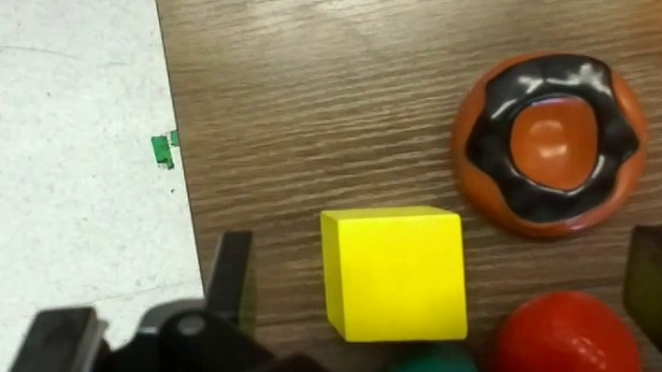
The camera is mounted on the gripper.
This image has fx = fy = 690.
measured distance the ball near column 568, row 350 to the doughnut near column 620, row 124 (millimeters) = 70
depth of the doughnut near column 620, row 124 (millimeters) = 209
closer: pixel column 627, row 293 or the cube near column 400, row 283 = pixel column 627, row 293
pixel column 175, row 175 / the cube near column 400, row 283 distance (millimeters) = 801
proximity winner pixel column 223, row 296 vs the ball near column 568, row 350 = pixel column 223, row 296
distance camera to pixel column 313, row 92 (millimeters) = 244
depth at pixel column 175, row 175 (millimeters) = 980
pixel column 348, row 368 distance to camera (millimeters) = 250
